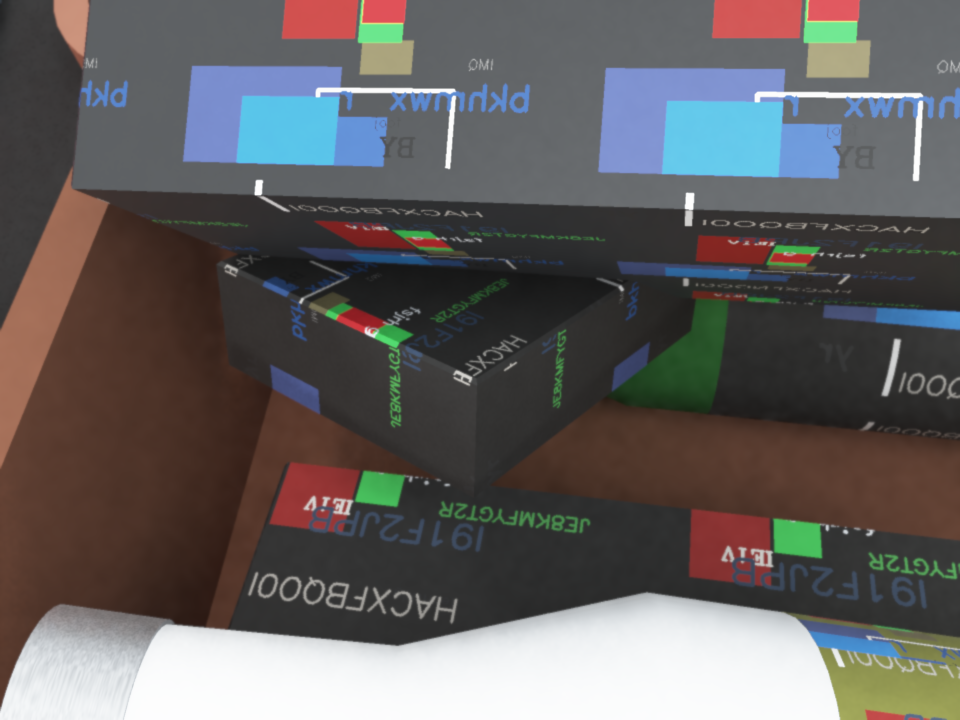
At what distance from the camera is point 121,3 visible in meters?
0.157

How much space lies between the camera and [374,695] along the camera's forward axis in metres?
0.145

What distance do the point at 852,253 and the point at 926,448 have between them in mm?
155

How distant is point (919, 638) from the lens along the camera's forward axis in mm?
157

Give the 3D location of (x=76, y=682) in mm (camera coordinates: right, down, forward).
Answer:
(-58, 46, 142)

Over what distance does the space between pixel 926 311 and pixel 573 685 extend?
15.6 centimetres

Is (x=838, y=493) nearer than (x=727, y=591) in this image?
No

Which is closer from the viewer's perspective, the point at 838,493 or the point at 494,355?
the point at 494,355

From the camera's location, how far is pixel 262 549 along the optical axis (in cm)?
22.5

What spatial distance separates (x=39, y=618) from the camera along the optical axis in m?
0.196

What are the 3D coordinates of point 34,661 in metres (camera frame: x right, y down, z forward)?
(-0.065, 0.044, 0.143)

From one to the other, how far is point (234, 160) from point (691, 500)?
0.603 ft

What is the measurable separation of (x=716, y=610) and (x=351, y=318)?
0.283 ft

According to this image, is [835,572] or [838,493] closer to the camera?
[835,572]

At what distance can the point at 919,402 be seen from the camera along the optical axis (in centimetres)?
25.5

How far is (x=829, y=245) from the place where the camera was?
0.507ft

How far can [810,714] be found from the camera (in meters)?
0.137
